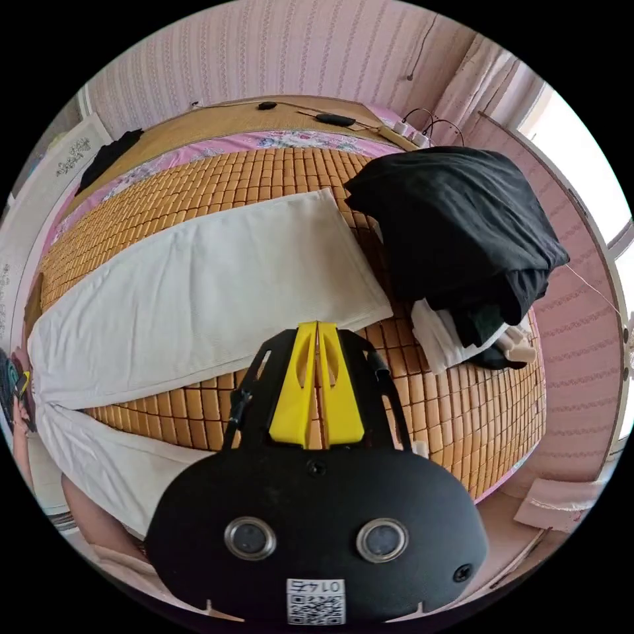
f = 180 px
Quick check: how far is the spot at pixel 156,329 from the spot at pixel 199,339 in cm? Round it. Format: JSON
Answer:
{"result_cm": 7}
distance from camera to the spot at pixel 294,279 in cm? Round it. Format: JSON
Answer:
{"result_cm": 21}
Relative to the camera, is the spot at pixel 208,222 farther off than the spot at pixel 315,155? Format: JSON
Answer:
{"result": false}
